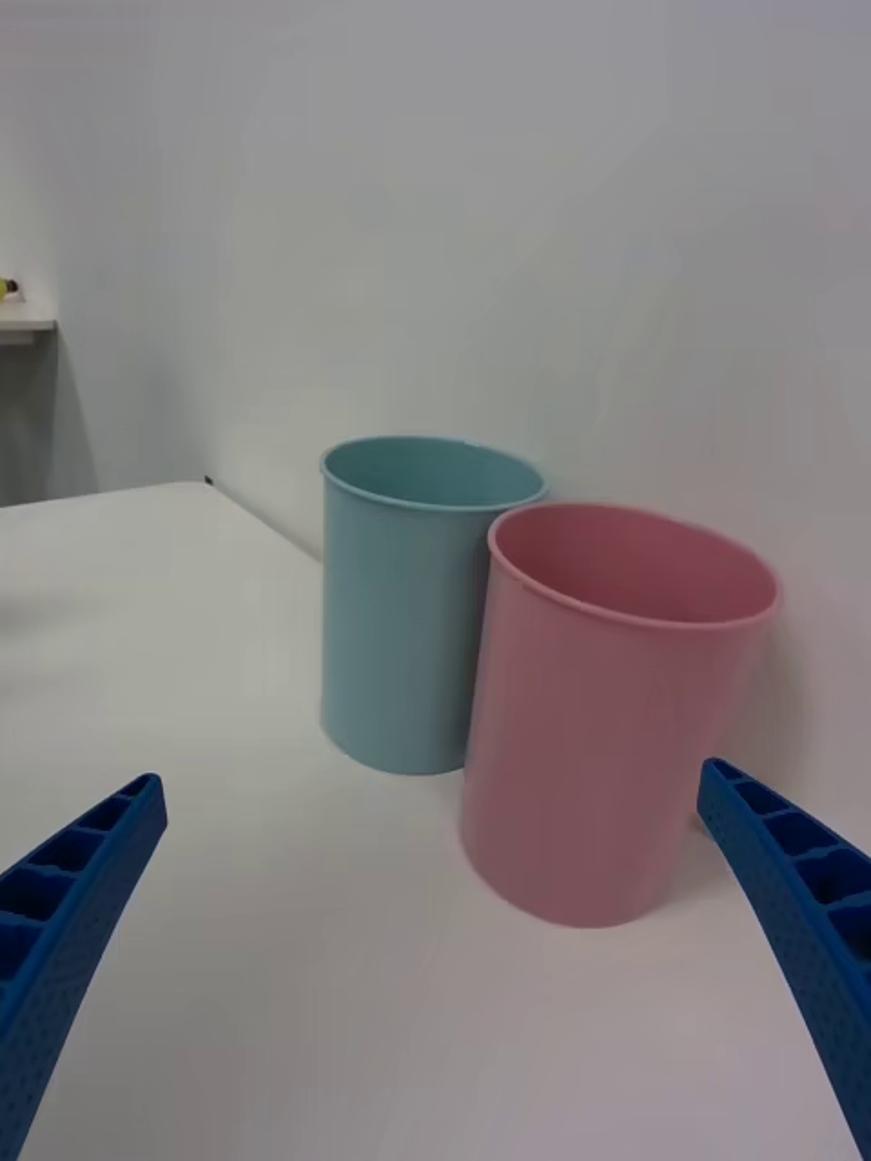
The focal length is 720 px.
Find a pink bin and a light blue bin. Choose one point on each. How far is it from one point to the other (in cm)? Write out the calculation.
Pink bin: at (610, 726), depth ≈ 36.8 cm
Light blue bin: at (409, 617), depth ≈ 48.1 cm
Offset in the image plane ≈ 11.8 cm
Depth offset = 48.1 - 36.8 = 11.3 cm
Distance = √(offset in the image plane² + depth offset²) = √(11.8² + 11.3²) = 16.3 cm
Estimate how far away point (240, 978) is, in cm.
38.5
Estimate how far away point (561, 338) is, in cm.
52.1
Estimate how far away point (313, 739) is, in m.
0.568
